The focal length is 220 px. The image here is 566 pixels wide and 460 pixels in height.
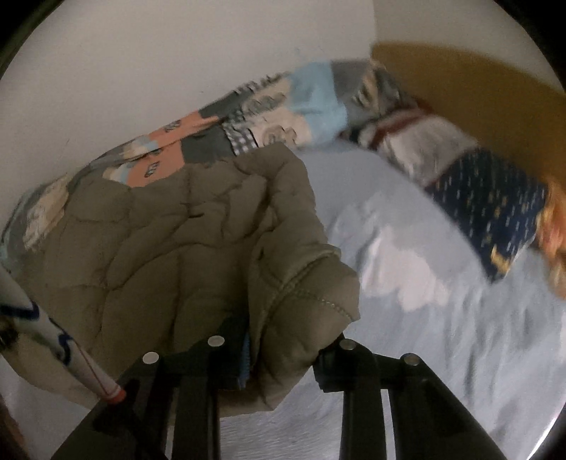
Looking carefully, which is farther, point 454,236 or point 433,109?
point 433,109

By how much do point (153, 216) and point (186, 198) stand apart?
44 mm

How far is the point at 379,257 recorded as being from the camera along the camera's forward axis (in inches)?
10.50

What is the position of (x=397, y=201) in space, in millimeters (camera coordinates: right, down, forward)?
(219, -78, 357)

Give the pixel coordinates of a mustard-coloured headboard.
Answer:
(478, 92)

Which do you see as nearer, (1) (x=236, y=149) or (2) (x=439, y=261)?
(2) (x=439, y=261)

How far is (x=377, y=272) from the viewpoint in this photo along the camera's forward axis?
250 mm

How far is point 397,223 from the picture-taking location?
12.32 inches

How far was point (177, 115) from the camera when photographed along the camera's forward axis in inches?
29.20

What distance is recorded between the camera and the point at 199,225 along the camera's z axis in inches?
7.03

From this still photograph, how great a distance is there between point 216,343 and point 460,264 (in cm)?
34.1

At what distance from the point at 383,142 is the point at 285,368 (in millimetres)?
586

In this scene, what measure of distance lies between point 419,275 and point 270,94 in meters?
0.55

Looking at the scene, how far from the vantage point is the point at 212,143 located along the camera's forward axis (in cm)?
45.1

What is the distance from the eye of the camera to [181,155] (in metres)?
0.44

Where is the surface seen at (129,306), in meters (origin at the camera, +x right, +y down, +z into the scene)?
(-0.127, 0.053, 0.146)

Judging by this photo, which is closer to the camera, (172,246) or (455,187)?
(172,246)

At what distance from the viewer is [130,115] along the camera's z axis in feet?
2.13
